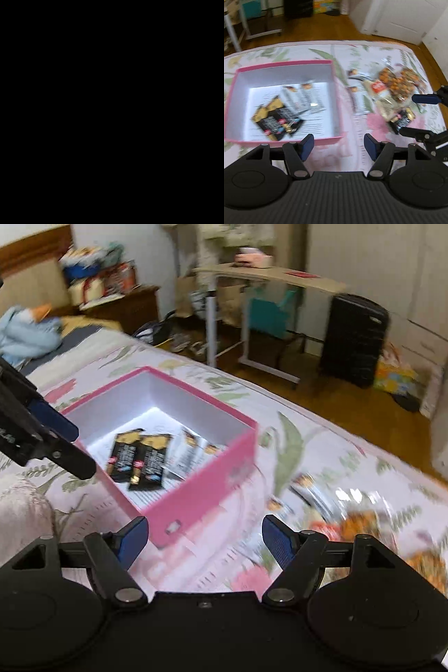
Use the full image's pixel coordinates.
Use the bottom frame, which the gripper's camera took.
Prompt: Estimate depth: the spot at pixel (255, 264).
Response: 89.3 cm

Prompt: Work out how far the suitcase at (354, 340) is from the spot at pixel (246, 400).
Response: 110.6 cm

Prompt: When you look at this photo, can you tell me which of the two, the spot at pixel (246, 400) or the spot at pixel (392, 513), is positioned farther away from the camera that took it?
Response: the spot at pixel (246, 400)

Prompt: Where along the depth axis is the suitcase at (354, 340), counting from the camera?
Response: 125.1 cm

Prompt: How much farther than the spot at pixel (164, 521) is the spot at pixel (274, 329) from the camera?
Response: 115.1 cm

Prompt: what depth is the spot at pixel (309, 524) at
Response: 34.0 cm

